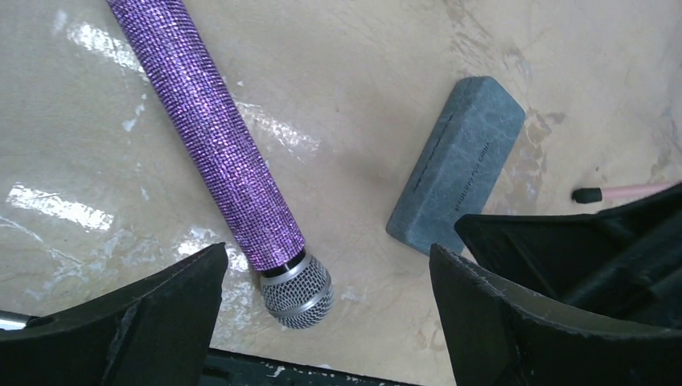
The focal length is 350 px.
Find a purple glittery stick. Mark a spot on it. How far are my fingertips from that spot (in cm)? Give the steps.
Where the fingertips would meet: pixel (327, 252), depth ≈ 14.8 cm
Purple glittery stick: pixel (154, 20), depth ≈ 18.2 cm
Ahead = object depth − fingertip depth = 18.2 − 14.8 = 3.4 cm
Right of the fingertips ≈ -9.4 cm
Down from the fingertips ≈ -11.8 cm
Straight-line distance = √(ahead² + right² + down²) = √(3.4² + (-9.4)² + (-11.8)²) = 15.5 cm
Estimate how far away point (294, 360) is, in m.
0.29
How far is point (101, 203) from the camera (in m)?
0.21
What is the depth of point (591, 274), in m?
0.16
